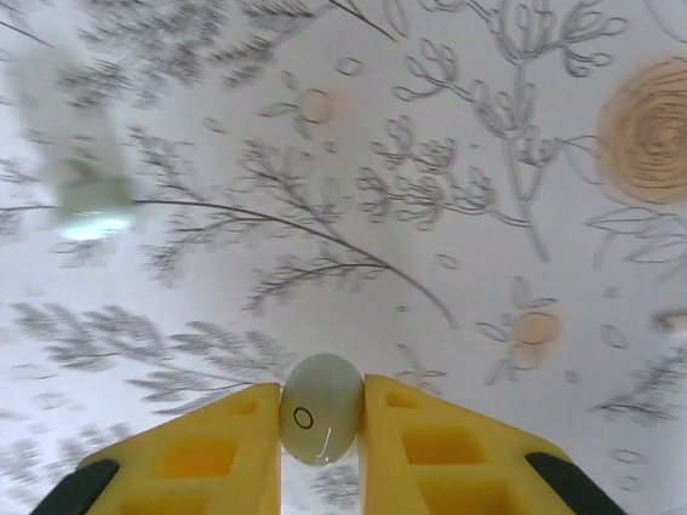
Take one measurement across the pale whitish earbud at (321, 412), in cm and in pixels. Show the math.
Physical size ≈ 1.9 cm
Edges: (321, 354), (321, 465)
Size in the image = 465 − 354 = 111 px
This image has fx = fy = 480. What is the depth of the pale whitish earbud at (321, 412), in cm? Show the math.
Distance = focal length × physical size ÷ size in the image = 480 × 1.9 ÷ 111 = 8.2 cm
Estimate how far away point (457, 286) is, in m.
0.141
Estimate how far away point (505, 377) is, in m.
0.148
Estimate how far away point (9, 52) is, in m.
0.126
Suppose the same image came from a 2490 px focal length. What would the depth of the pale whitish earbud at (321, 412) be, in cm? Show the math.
Distance = focal length × physical size ÷ size in the image = 2490 × 1.9 ÷ 111 = 42.6 cm
